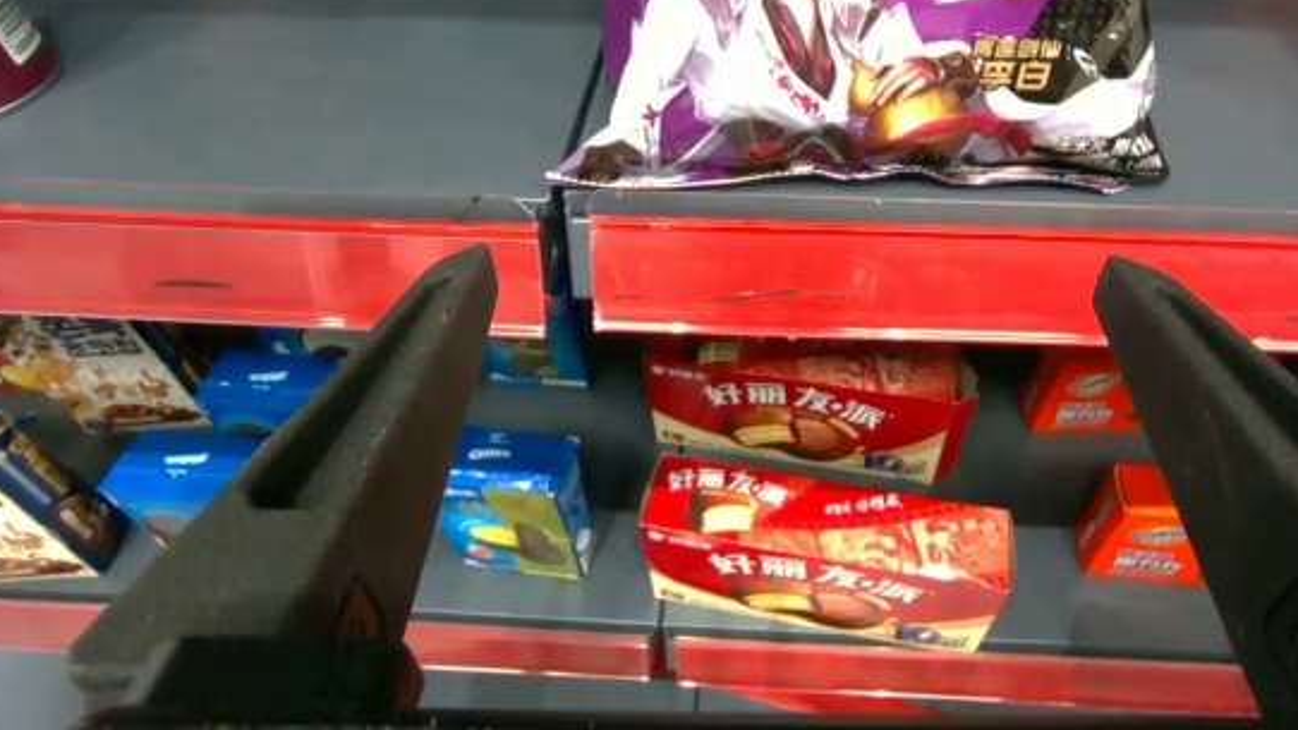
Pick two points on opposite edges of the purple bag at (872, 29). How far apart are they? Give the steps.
Actual span ≈ 15.5 cm
Endpoints: (607, 29), (1148, 29)
Span in the image = 1148 - 607 = 541 px
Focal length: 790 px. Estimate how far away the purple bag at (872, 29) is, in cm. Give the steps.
Distance = focal length × actual span / span in the image = 790 × 15.5 / 541 = 22.6 cm
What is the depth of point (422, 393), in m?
0.092
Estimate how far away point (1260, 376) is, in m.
0.091
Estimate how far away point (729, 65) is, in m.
0.215
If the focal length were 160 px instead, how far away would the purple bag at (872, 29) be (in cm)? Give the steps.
Distance = focal length × actual span / span in the image = 160 × 15.5 / 541 = 4.6 cm
